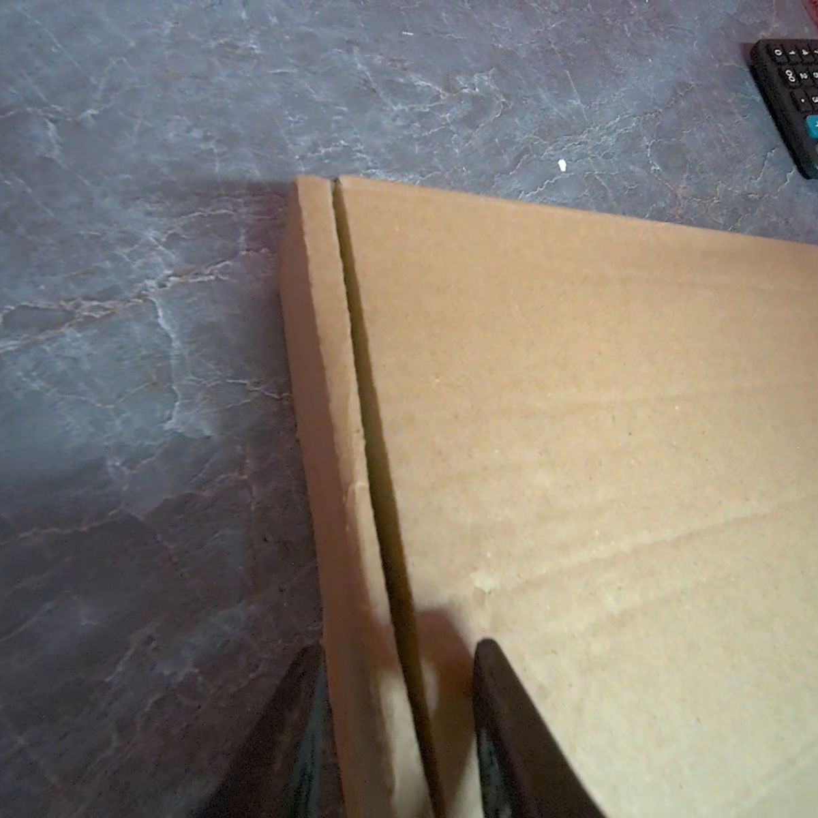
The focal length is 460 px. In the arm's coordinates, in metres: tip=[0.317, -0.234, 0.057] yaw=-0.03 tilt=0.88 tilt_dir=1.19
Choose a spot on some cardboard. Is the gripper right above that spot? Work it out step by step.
Cardboard: pixel (614, 407)
Where the gripper would land: (393, 672)
Error right in the picture ~ 0.069 m
Error up in the picture ~ 0.061 m
Picture right, in the arm's axes = (cos(yaw), sin(yaw)) = (cos(-0.03), sin(-0.03)) = (1.000, -0.030)
Picture up, in the arm's axes = (-sin(yaw), cos(yaw)) = (0.030, 1.000)
Move = error right * picture right + error up * picture up = 0.069 * (1.000, -0.030) + 0.061 * (0.030, 1.000) = (0.071, 0.059) m
New position = tip + move = (0.317, -0.234) + (0.071, 0.059) = (0.388, -0.175) m
Distance to move = sqrt(0.071**2 + 0.059**2) = 0.092 m
Lined up (within 0.02 m)? 0.092 >= 0.02, so no
